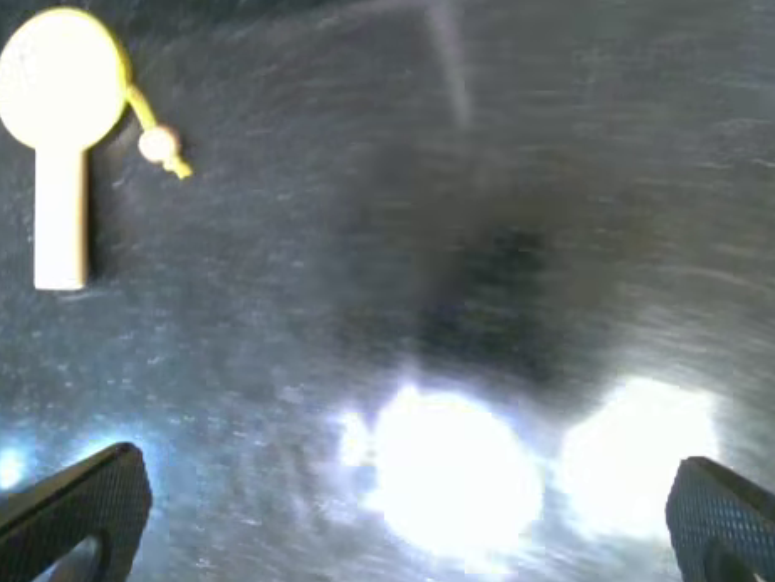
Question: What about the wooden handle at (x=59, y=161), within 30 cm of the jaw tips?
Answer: Yes.

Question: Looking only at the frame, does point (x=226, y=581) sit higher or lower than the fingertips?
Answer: Lower.

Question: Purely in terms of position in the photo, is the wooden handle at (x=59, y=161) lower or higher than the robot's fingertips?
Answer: Higher.

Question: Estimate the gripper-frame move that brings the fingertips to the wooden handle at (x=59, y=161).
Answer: Left: 12.6 cm, up: 2.2 cm and forward: 11.7 cm.

